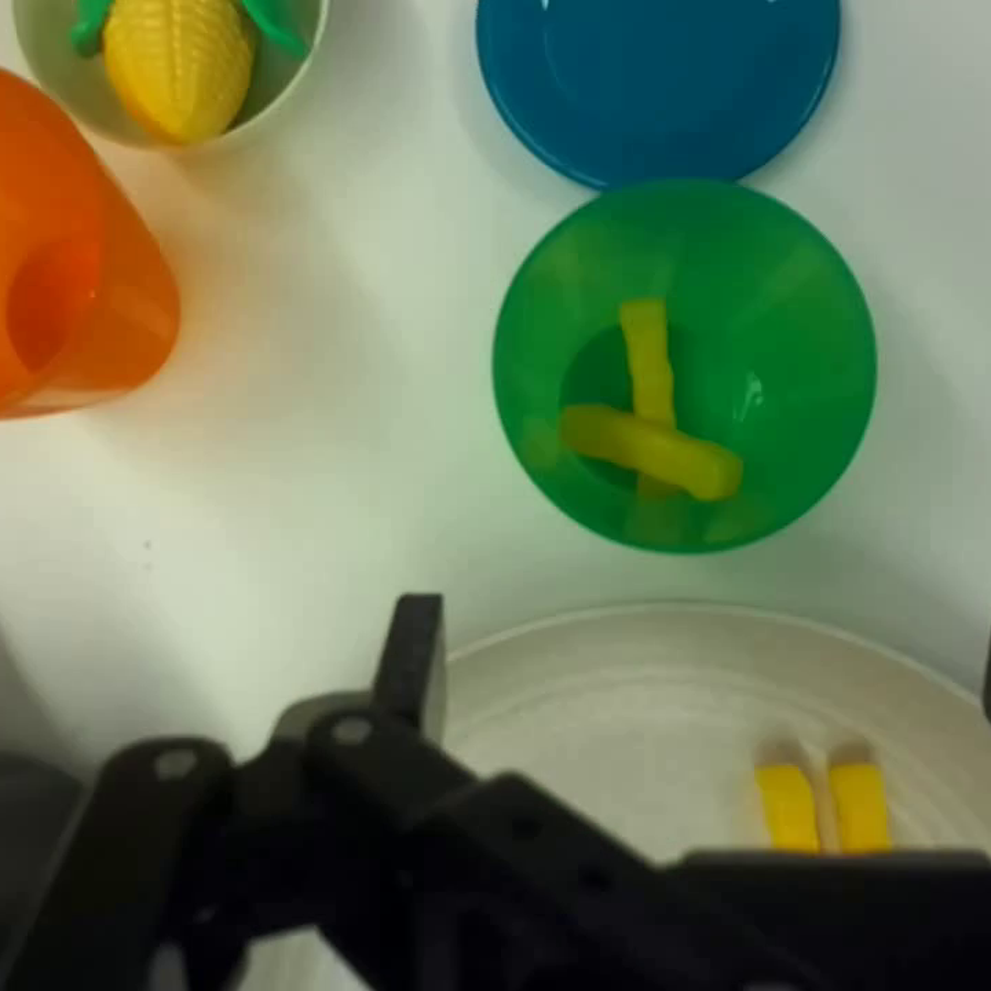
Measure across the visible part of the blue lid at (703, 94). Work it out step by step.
Physical size ≈ 8.8 cm
Edges: (490, 94), (822, 94)
Apparent size = 822 − 490 = 332 px
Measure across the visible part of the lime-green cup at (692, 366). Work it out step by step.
Physical size ≈ 7.5 cm
Edges: (493, 366), (876, 366)
Apparent size = 876 − 493 = 383 px
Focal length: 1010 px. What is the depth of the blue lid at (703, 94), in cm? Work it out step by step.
Depth = focal length × physical size / apparent size = 1010 × 8.8 / 332 = 26.8 cm
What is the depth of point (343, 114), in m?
0.28
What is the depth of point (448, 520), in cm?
27.9
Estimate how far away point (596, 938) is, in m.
0.08
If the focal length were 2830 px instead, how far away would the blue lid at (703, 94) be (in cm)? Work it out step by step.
Depth = focal length × physical size / apparent size = 2830 × 8.8 / 332 = 75.0 cm
